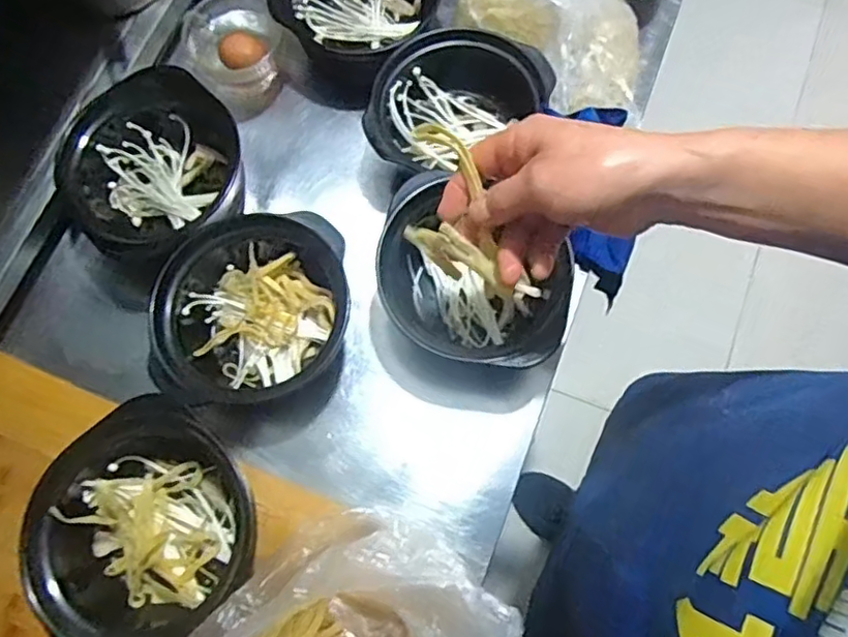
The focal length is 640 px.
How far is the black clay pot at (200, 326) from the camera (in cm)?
58.7
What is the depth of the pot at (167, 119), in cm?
63.2
